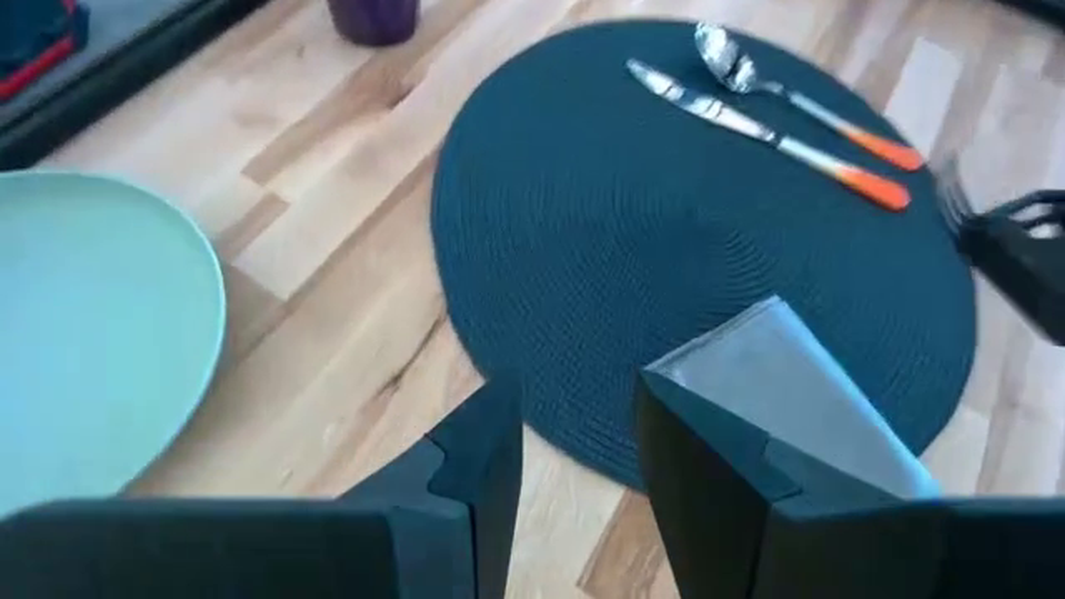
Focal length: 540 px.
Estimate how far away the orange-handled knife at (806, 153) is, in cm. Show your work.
Physical size: about 24.1 cm
Edge pixels: (628, 67), (908, 203)
Size in the image = sqrt((908 - 628)^2 + (203 - 67)^2) = 311 px
Distance = focal length * physical size / size in the image = 540 * 24.1 / 311 = 41.8 cm
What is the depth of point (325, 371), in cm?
30.4
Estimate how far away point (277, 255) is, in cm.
33.0
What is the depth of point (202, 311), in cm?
29.5
